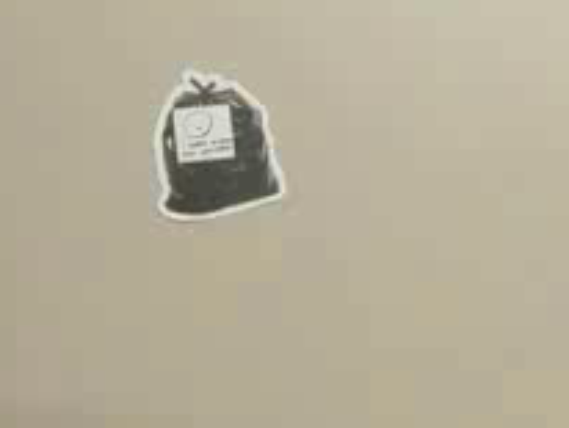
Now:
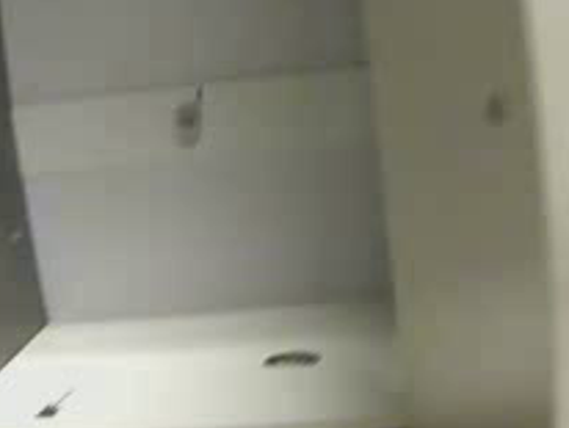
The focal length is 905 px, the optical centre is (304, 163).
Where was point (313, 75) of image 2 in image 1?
hidden
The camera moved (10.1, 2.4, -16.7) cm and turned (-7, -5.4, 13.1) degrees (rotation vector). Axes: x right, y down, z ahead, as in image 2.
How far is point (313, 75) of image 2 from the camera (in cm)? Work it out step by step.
Same point in image 1: hidden, so can't triangulate
Depth by eye ≈ 79.2 cm
